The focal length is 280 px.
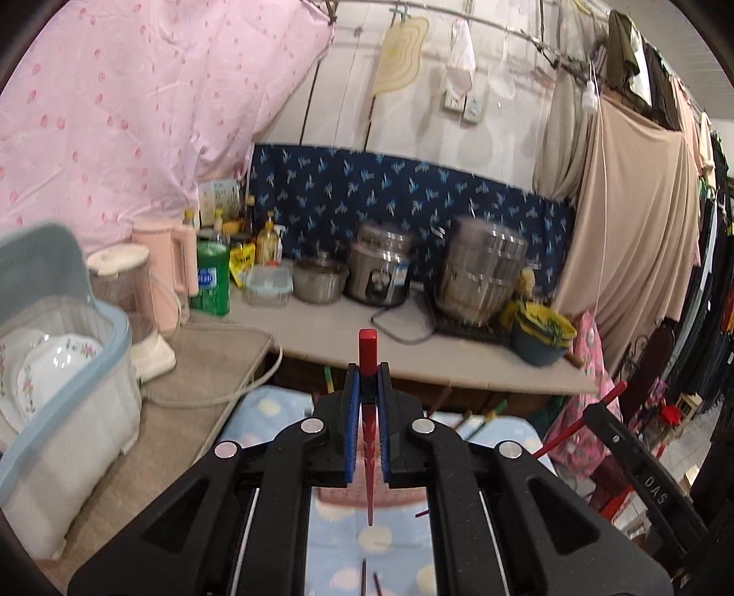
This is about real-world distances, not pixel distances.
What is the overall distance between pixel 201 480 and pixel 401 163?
3.697ft

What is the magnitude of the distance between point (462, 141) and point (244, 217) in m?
0.97

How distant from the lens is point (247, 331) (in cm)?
63.3

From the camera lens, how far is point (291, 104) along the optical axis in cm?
101.2

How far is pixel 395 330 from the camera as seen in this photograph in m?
0.84

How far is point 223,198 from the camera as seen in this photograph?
92.8cm

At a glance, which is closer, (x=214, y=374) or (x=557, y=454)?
(x=214, y=374)

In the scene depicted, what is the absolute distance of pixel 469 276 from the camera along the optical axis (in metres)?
0.80

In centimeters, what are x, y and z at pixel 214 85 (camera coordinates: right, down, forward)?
(-49.1, -68.1, 61.1)

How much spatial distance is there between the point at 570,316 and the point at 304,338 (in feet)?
3.77

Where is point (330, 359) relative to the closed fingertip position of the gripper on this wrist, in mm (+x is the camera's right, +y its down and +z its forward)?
(-89, 113, 525)

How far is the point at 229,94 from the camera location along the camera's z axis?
671 millimetres

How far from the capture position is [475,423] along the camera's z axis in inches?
22.35

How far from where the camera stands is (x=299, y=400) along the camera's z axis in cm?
55.8

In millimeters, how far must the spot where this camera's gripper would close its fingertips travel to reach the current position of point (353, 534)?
358

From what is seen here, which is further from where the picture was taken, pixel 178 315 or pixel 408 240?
pixel 408 240

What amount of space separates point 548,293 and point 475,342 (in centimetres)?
49.9

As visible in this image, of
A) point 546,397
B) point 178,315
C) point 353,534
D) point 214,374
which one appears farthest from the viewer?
point 546,397

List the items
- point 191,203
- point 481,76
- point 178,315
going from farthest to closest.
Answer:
1. point 481,76
2. point 191,203
3. point 178,315

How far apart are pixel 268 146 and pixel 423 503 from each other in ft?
4.15

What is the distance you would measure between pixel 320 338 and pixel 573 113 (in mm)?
1395

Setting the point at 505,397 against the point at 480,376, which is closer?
the point at 480,376

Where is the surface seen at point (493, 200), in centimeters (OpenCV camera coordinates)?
(52.1, -40.2, 103.8)

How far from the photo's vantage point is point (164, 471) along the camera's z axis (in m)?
0.26

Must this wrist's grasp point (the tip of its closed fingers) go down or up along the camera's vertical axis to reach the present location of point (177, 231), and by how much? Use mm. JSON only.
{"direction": "up", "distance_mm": 172}

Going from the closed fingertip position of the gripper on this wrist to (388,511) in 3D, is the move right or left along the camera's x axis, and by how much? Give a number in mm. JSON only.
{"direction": "right", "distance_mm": 32}

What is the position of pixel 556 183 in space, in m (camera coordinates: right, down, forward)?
(0.857, -0.517, 0.999)
